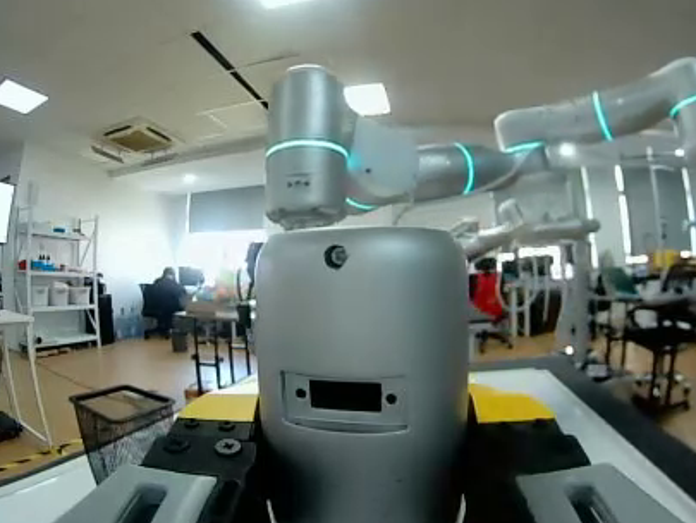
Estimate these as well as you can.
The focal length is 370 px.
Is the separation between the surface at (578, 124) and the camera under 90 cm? Yes.
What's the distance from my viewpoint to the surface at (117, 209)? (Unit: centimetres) ~462.9 cm.
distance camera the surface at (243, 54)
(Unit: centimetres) ~239.4 cm.
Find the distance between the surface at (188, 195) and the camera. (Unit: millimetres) ~5631 mm.
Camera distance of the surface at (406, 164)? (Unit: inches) ~19.1 in.
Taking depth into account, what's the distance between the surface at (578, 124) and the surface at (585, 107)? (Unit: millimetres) ~39 mm.
